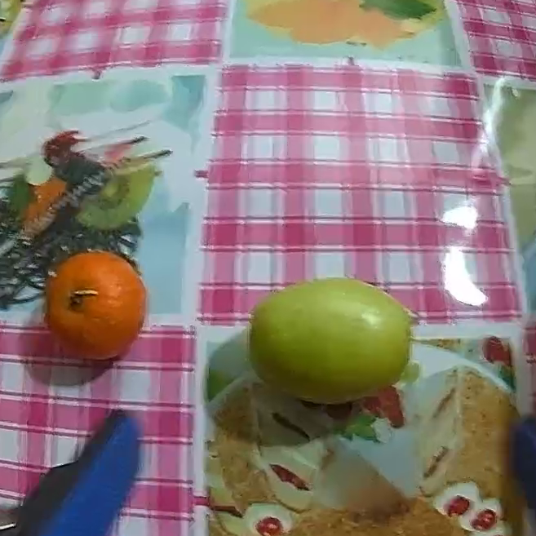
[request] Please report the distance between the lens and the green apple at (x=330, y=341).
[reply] 14.2 cm.
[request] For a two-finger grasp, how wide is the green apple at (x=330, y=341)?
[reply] 5.0 cm.
